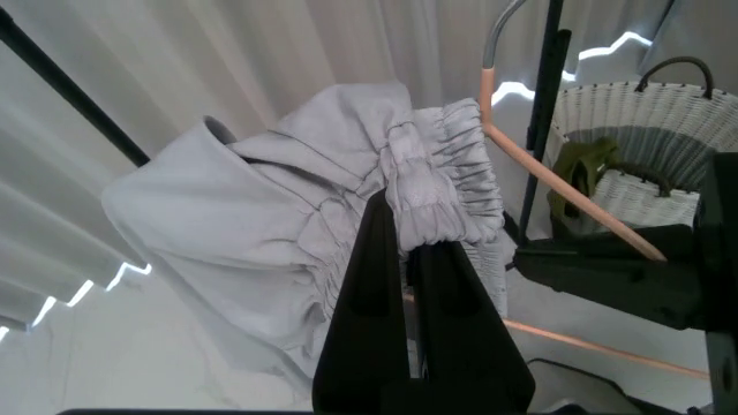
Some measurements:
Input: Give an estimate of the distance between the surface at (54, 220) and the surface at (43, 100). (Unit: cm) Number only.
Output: 46
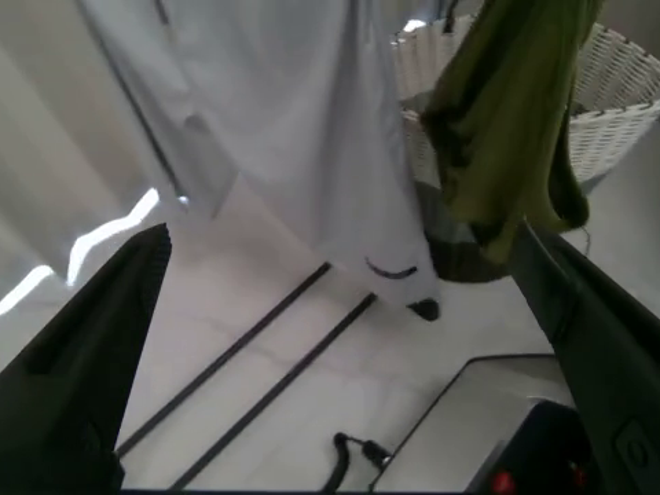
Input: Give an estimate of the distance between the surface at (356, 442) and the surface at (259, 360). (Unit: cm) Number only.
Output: 27
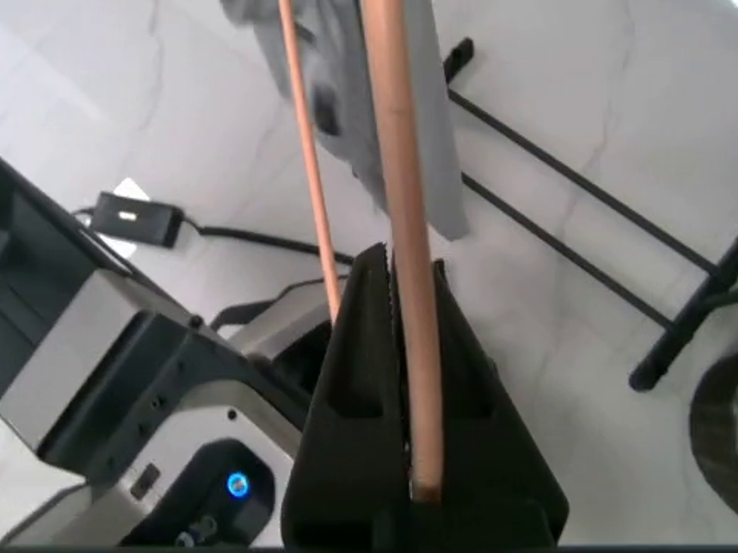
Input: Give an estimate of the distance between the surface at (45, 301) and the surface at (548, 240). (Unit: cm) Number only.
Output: 94
